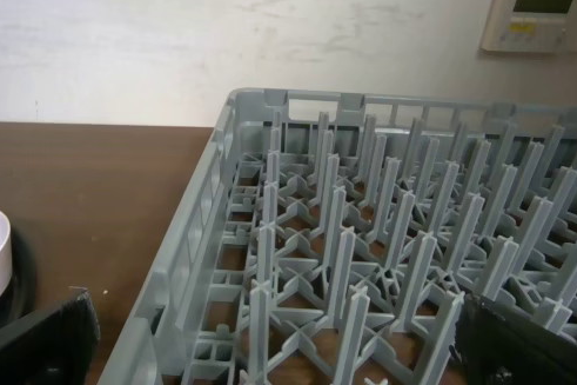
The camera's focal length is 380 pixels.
how far is the grey rack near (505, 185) in front of gripper along the direction its pointing
Answer in millimeters. Number only.
Answer: 256
Compute the lateral displacement of the grey rack from the center of the fingertips. Answer in millimeters. Number only. Count left as positive.
Answer: -219
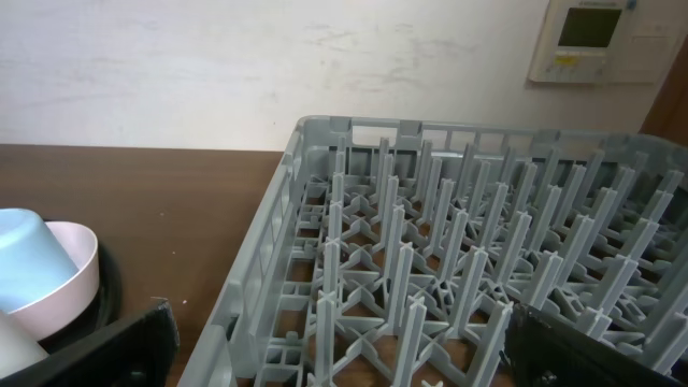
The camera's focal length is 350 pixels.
how far is the light blue cup in front of gripper along the direction its pointing
Answer in millimeters. Number only.
Answer: 140
Compute the lateral displacement of the white bowl near (44, 316) from the center of the fingertips. Answer in millimeters. Number only. Use signs: + is left.
Answer: 225
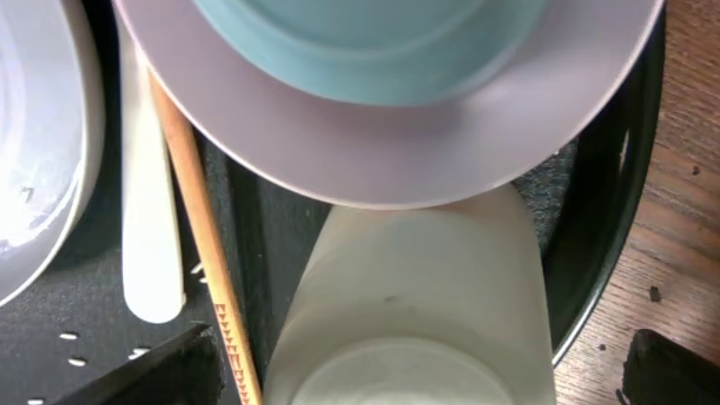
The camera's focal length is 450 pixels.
how far is the white bowl near (376, 158) in front of gripper along the direction its pointing
Answer in millimeters. Number only.
Answer: 39
Compute the lateral displacement of the white bowl near (376, 158) from the center of the fingertips. Answer in millimeters. Number only. Count left as positive.
Answer: 12
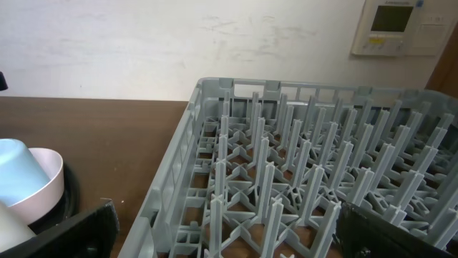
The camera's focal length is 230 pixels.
how far is the light blue cup in front of gripper along the direction its pointing
Answer in millimeters. Number only.
Answer: 141
Compute the lateral displacement of the white bowl near (31, 208) from the center of the fingertips. Answer in millimeters. Number only. Positive means left.
Answer: 223
